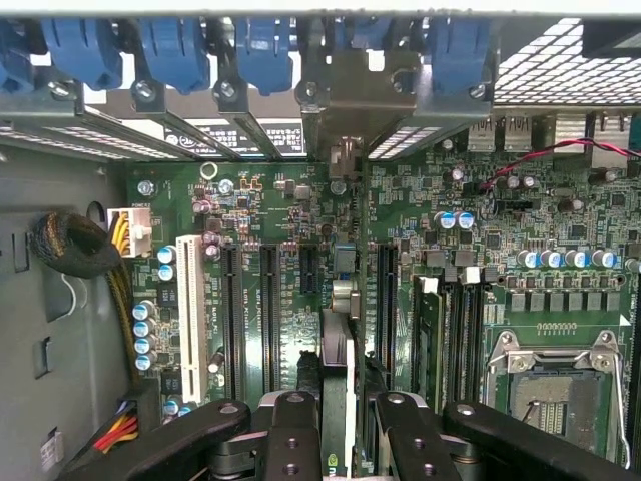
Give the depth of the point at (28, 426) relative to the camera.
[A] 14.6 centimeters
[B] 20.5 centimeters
A

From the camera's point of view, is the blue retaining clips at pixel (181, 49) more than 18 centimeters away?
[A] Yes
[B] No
B

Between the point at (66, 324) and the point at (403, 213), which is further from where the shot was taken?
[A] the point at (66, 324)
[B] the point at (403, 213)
B

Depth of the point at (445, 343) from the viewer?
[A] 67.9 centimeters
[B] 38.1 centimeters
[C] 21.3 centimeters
C

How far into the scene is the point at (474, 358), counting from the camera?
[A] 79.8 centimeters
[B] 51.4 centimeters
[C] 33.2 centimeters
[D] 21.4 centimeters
D

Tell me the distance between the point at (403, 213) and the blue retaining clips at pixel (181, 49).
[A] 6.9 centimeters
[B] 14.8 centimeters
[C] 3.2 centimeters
B

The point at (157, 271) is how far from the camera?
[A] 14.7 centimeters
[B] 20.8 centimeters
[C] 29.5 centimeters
B

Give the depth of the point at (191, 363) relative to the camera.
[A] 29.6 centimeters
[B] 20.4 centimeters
B

